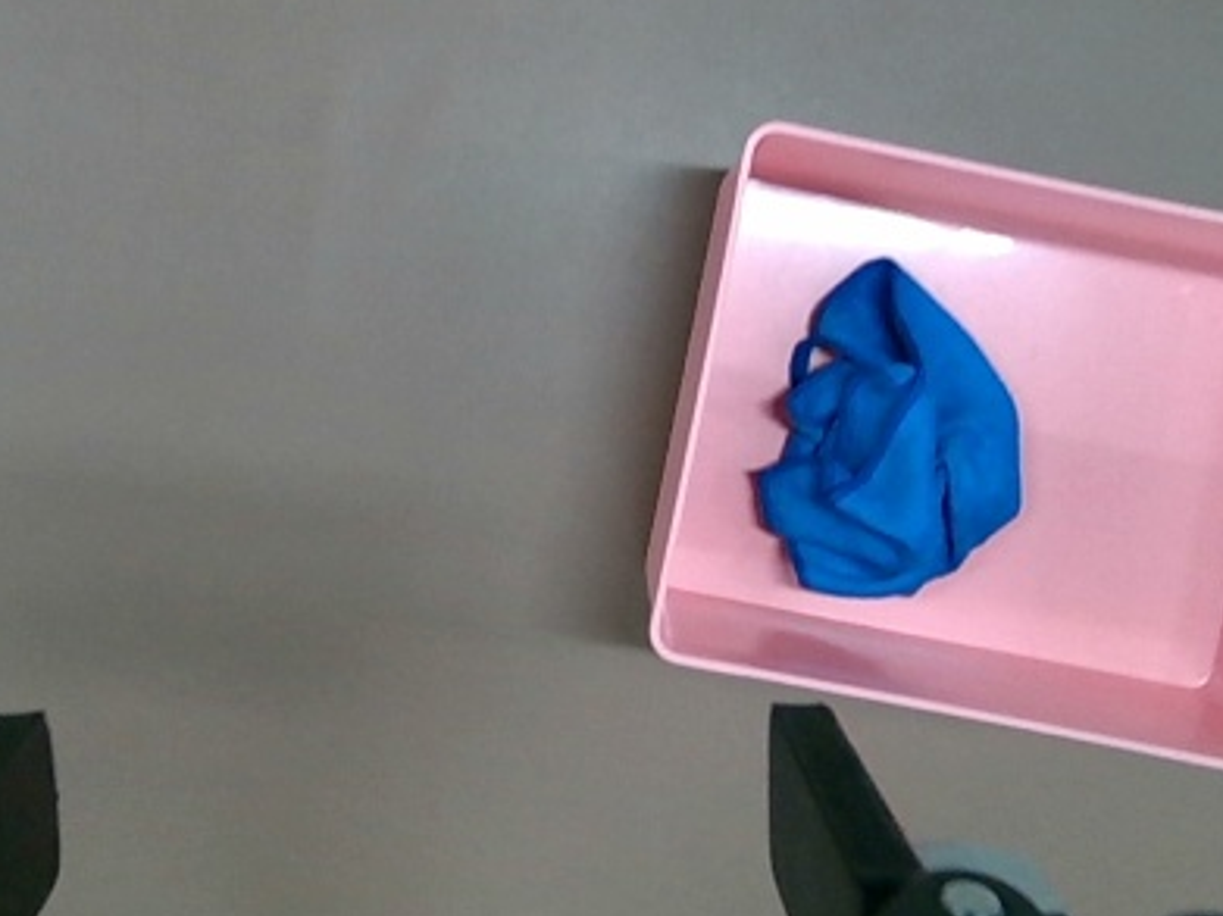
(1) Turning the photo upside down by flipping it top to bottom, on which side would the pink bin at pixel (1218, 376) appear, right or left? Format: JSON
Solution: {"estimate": "right"}
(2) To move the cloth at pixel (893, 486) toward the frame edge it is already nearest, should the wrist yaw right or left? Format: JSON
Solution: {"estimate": "left"}
